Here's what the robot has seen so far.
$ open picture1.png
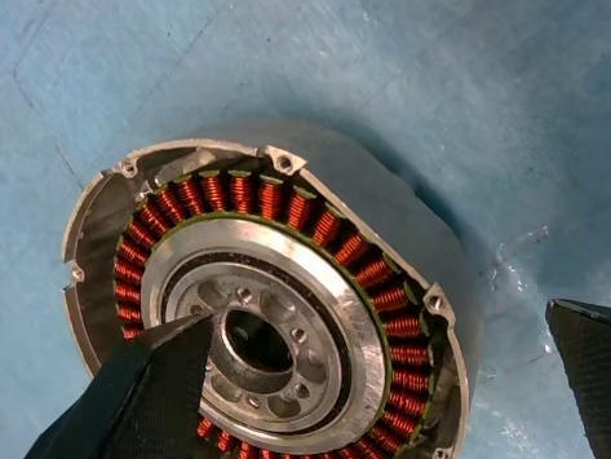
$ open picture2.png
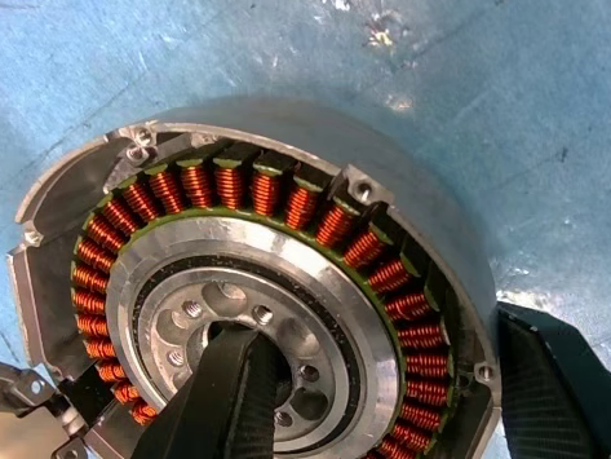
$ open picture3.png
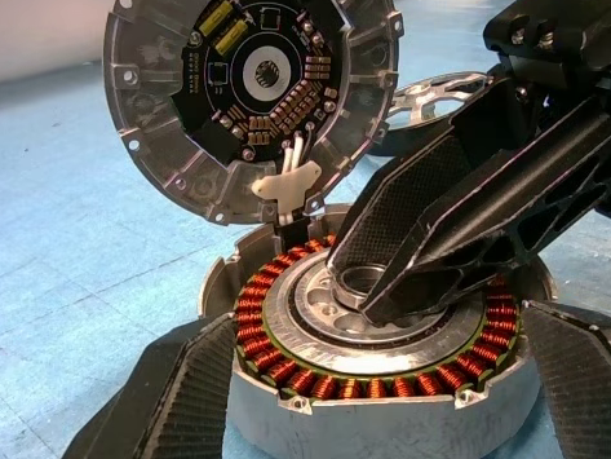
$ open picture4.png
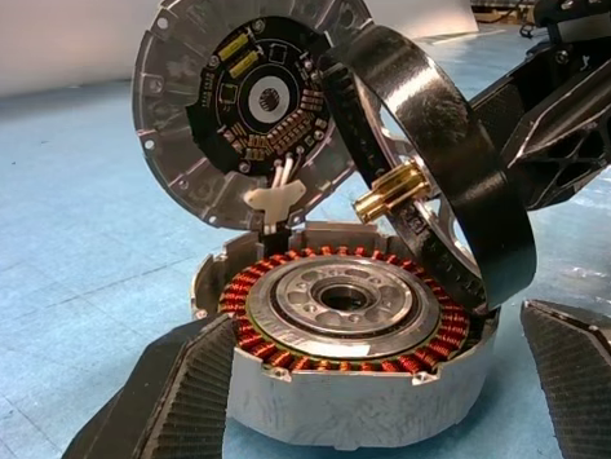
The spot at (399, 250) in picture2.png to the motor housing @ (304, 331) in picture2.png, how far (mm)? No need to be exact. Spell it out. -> Twenty-five millimetres
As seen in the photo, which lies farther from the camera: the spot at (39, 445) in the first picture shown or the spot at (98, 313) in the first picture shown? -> The spot at (98, 313) in the first picture shown
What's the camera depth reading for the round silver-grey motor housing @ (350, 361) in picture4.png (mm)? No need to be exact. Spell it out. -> One hundred twenty-eight millimetres
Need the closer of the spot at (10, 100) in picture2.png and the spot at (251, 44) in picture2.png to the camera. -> The spot at (251, 44) in picture2.png
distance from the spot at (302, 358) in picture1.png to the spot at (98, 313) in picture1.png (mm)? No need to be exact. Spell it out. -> Sixty-one millimetres
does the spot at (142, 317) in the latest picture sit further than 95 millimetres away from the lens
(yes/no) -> Yes
